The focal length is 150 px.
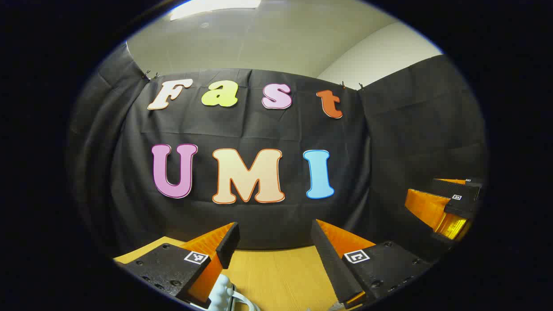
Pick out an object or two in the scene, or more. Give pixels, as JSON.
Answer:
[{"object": "loop-shaped handle", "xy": [252, 304]}, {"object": "wooden table", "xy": [281, 273]}]

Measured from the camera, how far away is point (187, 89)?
694 mm

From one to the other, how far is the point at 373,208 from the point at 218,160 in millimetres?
916

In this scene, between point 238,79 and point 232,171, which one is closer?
point 232,171

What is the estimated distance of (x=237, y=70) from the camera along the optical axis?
832 mm

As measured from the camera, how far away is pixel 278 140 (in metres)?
0.737

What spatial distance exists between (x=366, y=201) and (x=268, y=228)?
2.021ft

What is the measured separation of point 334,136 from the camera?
78.2 cm

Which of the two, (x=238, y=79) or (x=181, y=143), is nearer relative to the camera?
(x=181, y=143)

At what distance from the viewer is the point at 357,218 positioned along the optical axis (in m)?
0.687

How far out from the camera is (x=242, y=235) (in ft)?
1.876

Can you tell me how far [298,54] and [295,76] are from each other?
1.228 meters

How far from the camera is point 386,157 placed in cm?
64.9

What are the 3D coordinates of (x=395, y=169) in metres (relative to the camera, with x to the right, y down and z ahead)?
(0.681, 0.082, 0.605)

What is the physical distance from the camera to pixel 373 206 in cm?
65.7

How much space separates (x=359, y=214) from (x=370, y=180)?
0.802 feet

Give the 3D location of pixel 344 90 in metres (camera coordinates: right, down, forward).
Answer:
(0.521, -0.578, 0.909)
